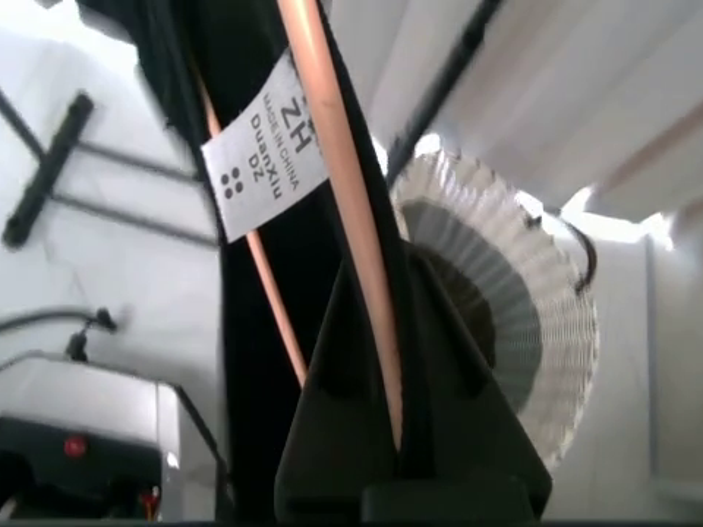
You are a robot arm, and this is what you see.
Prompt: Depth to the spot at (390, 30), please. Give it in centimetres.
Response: About 101.5 cm

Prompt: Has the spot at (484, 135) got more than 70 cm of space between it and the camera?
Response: Yes

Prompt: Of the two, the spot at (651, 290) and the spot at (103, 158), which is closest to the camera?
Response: The spot at (103, 158)

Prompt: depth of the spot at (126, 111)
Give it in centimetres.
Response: About 117.1 cm

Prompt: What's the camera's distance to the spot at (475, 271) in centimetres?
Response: About 100.0 cm

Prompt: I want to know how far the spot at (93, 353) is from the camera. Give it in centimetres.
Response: About 101.4 cm

